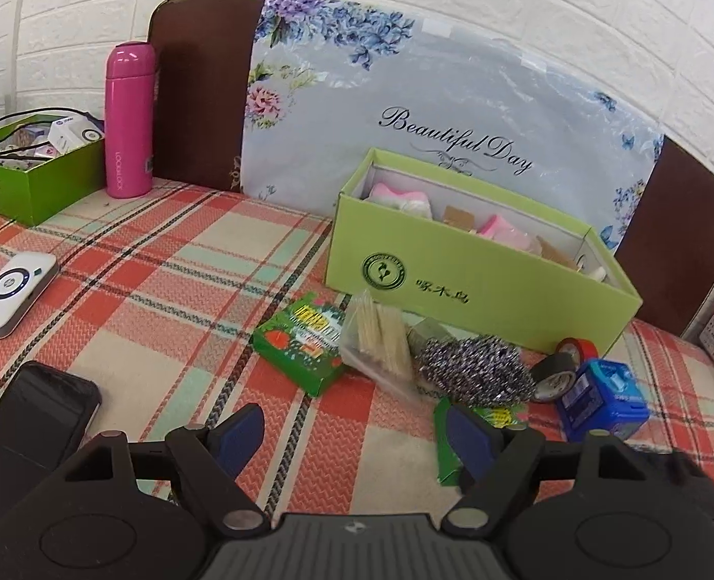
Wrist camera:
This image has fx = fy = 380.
[request] how far the spot at 466,194 from the spot at 353,426
a. 6.6in b. 11.5in
[reply] b. 11.5in
[request] Is the spot at 346,328 more in the foreground than the spot at 466,194?
a. No b. Yes
[reply] b. Yes
[request] The spot at 131,317 is how far from the camera?
a. 9.9in b. 36.1in c. 68.9in d. 18.9in
[reply] a. 9.9in
[request] Depth difference? the spot at 207,348 vs. the spot at 121,399.
a. 2.0in b. 3.5in
[reply] a. 2.0in
[request] Camera-to-spot at 353,426 range?
a. 5.6in b. 9.0in
[reply] b. 9.0in
[request] Tell me the distance between the camera and the spot at 516,152.
a. 10.2in b. 31.1in c. 14.8in d. 21.5in
[reply] c. 14.8in
